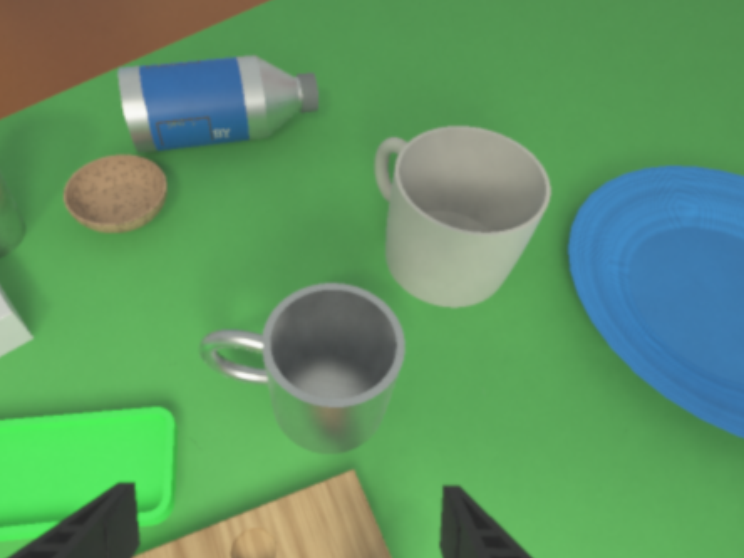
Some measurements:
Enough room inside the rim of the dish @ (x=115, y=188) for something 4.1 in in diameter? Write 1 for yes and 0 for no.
0
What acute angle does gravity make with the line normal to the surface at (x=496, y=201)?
approximately 87°
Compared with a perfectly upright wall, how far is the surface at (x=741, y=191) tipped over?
approximately 69°
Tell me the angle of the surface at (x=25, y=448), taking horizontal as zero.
approximately 0°
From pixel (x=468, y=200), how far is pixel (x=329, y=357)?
approximately 6.6 in
